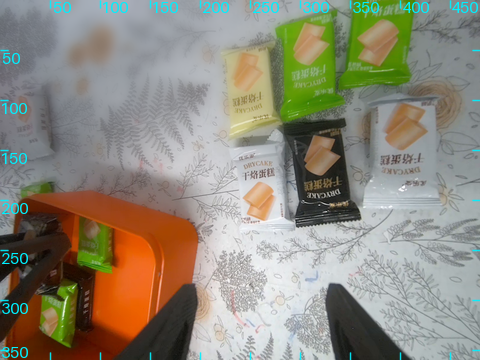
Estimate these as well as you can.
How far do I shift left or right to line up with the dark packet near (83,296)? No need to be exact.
left 0.22 m

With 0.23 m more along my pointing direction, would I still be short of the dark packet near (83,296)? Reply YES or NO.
NO

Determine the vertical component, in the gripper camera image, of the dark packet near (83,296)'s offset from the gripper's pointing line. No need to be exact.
down 0.14 m

